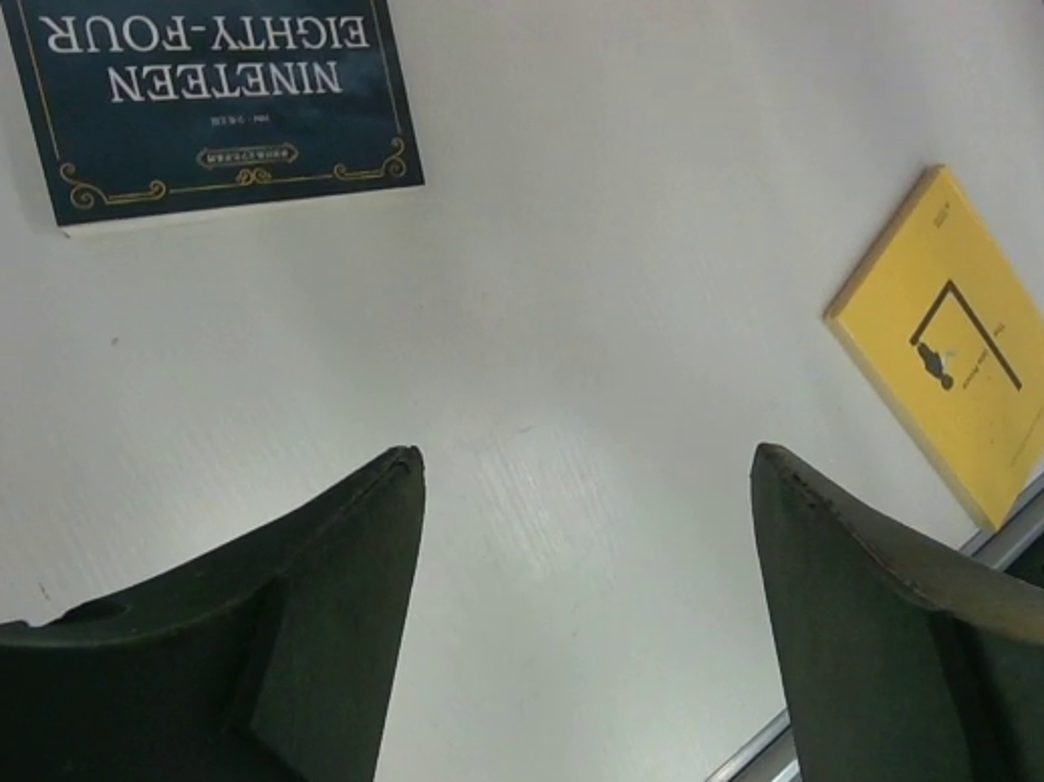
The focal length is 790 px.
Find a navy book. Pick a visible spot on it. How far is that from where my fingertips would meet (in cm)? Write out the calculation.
Where the fingertips would meet: pixel (585, 467), depth ≈ 14.9 cm
Navy book: pixel (200, 23), depth ≈ 31.1 cm
Ahead = object depth - fingertip depth = 31.1 - 14.9 = 16.2 cm
Right of the fingertips ≈ -15.3 cm
Down from the fingertips ≈ -15.6 cm
Straight-line distance = √(ahead² + right² + down²) = √(16.2² + (-15.3)² + (-15.6)²) = 27.2 cm
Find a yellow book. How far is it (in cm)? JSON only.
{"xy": [936, 315], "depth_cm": 52.8}
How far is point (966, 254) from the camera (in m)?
0.544
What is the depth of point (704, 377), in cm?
45.1
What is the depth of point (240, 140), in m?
0.318
